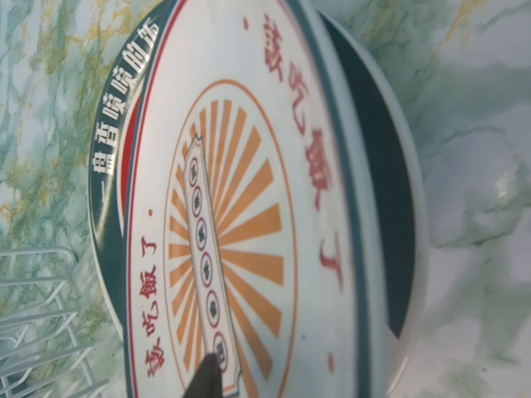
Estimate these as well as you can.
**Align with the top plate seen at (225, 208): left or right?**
left

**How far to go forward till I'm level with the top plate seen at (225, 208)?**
48 mm

